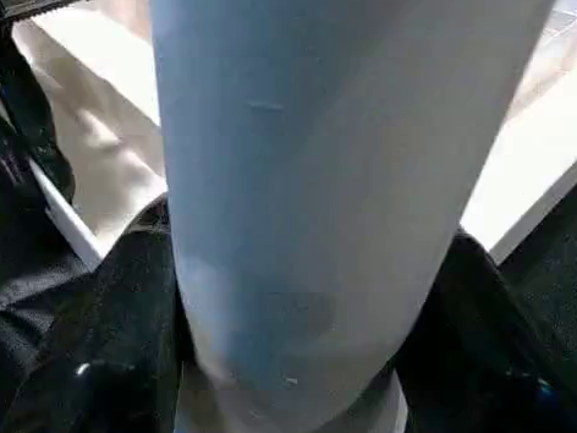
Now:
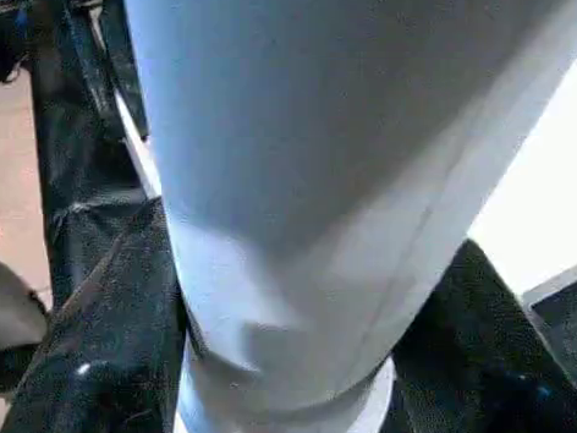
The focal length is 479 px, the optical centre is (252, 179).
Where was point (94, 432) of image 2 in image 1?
on the gripper
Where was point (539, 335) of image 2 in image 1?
on the gripper
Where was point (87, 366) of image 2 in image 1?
on the gripper
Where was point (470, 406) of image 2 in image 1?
on the gripper
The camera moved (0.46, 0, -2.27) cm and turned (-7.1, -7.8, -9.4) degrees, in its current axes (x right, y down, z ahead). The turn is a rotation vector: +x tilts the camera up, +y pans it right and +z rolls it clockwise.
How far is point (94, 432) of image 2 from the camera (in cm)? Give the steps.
Match in image 1: it moves with the camera, so can't triangulate
Depth by eye: about 5.5 cm
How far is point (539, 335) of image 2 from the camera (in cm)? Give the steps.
Match in image 1: it moves with the camera, so can't triangulate
Depth by eye: about 6.3 cm
